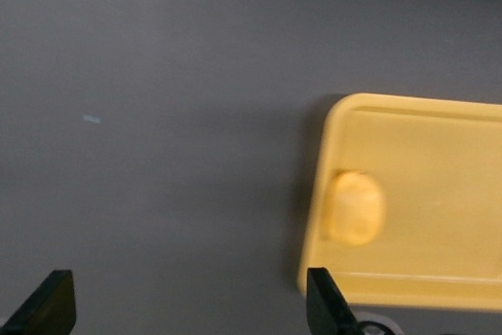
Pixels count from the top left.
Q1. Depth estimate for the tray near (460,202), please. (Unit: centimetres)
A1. It's roughly 49.6 centimetres from the lens.

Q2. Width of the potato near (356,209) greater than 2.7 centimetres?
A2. yes

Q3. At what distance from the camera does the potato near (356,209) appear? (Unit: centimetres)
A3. About 44.4 centimetres.

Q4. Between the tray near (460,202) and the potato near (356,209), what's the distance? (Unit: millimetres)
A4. About 158 millimetres apart.

